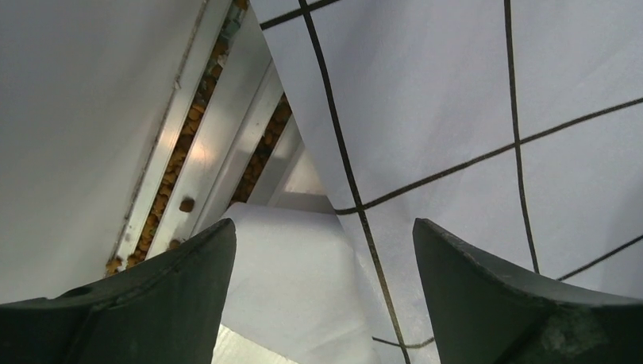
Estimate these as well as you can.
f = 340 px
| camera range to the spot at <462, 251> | 10.0 centimeters. |
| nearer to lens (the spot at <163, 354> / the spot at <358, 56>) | The spot at <163, 354>. |
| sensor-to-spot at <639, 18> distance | 14.1 centimeters. |
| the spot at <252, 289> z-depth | 18.9 centimeters. |
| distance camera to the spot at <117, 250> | 22.6 centimeters. |
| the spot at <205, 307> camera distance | 11.1 centimeters. |
